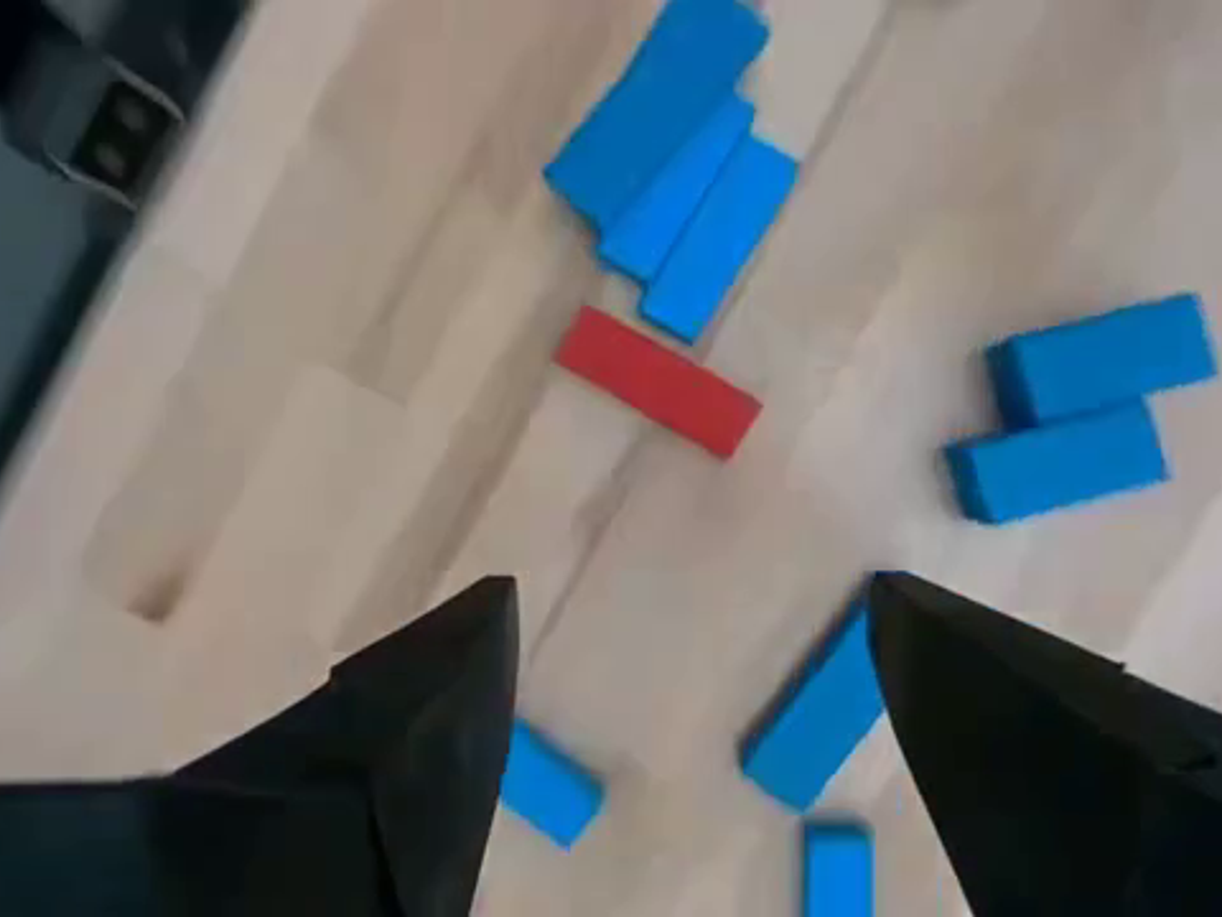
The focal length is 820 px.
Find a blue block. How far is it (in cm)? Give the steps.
Position in the image: (1088, 457)
Endpoints: (1047, 425), (1066, 504)
Size in the image = sqrt((1066 - 1047)^2 + (504 - 425)^2) = 81 px
Physical size: about 2.8 cm
Depth = focal length * physical size / size in the image = 820 * 2.8 / 81 = 28.3 cm
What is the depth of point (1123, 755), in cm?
6.3
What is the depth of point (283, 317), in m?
0.339
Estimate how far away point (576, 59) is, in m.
0.328
